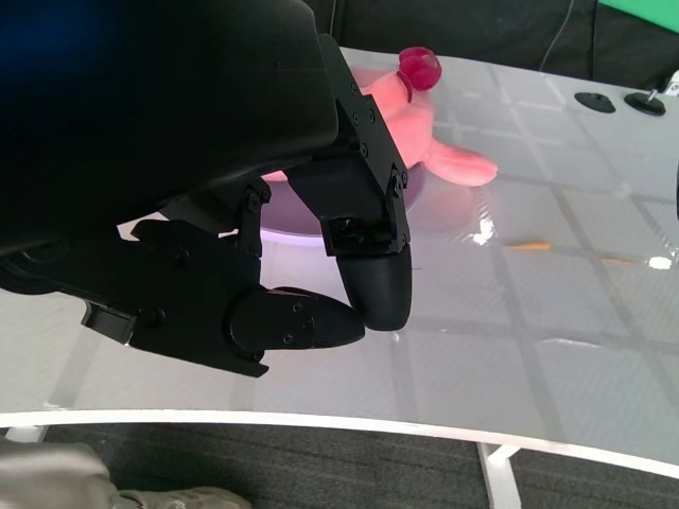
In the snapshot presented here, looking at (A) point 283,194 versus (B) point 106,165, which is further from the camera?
(A) point 283,194

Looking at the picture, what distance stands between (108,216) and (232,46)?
0.117ft

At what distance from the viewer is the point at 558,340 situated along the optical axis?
28.2 cm

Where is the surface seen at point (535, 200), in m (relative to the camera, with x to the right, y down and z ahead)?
(0.179, -0.050, 0.394)

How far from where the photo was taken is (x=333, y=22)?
912mm

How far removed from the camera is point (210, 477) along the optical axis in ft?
2.67

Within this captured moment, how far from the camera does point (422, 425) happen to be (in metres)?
0.23

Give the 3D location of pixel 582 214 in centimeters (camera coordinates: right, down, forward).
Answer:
(22.3, -3.7, 39.2)

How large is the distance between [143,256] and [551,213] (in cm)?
38.1

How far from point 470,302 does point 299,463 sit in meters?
0.72

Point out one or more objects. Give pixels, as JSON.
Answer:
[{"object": "doll", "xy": [460, 167]}]

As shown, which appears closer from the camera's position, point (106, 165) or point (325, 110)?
point (106, 165)

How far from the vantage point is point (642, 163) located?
0.48m

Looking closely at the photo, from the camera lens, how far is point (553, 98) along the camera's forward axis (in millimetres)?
576

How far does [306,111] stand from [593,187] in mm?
438

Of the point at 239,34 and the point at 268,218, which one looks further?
the point at 268,218

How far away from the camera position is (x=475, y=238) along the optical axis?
0.34 meters

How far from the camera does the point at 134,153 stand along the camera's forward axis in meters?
0.06
